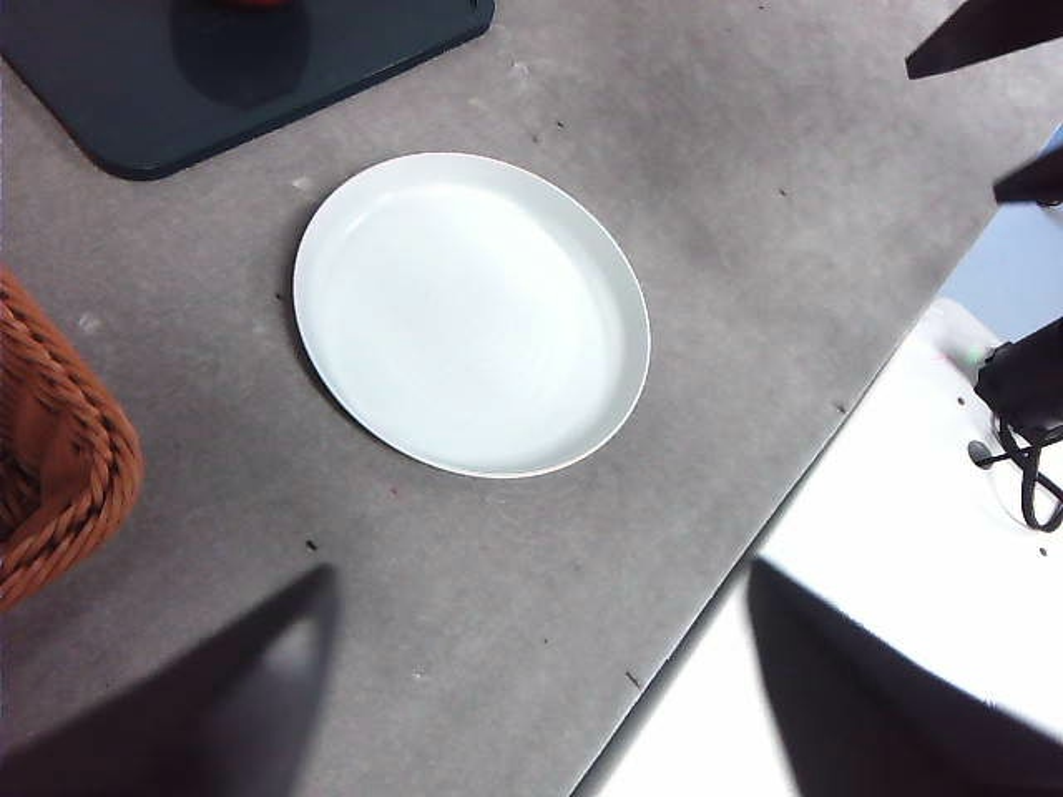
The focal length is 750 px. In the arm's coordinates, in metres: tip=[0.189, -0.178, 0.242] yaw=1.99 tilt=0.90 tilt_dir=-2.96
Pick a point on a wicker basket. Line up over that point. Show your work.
Wicker basket: pixel (72, 464)
Going straight down, the gripper lands at: (389, 725)
Offset right in the picture ≈ -0.122 m
Offset up in the picture ≈ 0.073 m
Picture right, in the arm's axes = (cos(yaw), sin(yaw)) = (cos(1.99), sin(1.99)) = (-0.407, 0.913)
Picture up, in the arm's axes = (-sin(yaw), cos(yaw)) = (-0.913, -0.407)
Move = offset right · picture right + offset up · picture up = -0.122 · (-0.407, 0.913) + 0.073 · (-0.913, -0.407) = (-0.017, -0.141) m
Target = tip + move = (0.189, -0.178) + (-0.017, -0.141) = (0.172, -0.319) m
Distance to move = √((-0.017)² + (-0.141)²) = 0.142 m
Lined up to begin with (within 0.02 m)? 0.142 ≥ 0.02, so no
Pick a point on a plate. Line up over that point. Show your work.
Plate: pixel (470, 308)
Going straight down, the gripper lands at: (389, 725)
Offset right in the picture ≈ 0.021 m
Offset up in the picture ≈ 0.201 m
Picture right, in the arm's axes = (cos(yaw), sin(yaw)) = (cos(1.99), sin(1.99)) = (-0.407, 0.913)
Picture up, in the arm's axes = (-sin(yaw), cos(yaw)) = (-0.913, -0.407)
Move = offset right · picture right + offset up · picture up = 0.021 · (-0.407, 0.913) + 0.201 · (-0.913, -0.407) = (-0.192, -0.063) m
Target = tip + move = (0.189, -0.178) + (-0.192, -0.063) = (-0.003, -0.241) m
Distance to move = √((-0.192)² + (-0.063)²) = 0.202 m
Lined up to begin with (within 0.02 m)? 0.202 ≥ 0.02, so no
